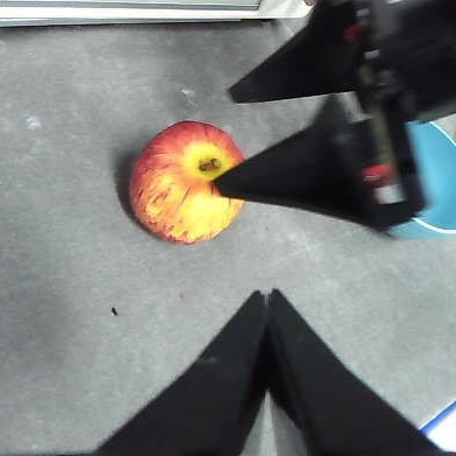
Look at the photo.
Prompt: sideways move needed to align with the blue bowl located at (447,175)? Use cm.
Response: Right 16 cm

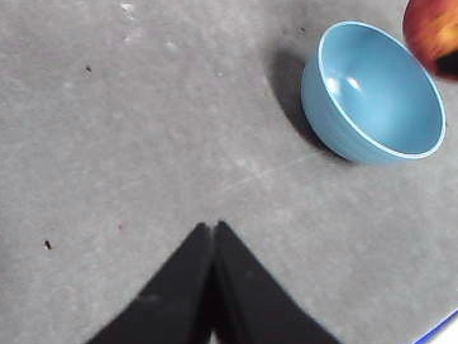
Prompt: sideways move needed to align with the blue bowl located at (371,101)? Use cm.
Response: Right 14 cm

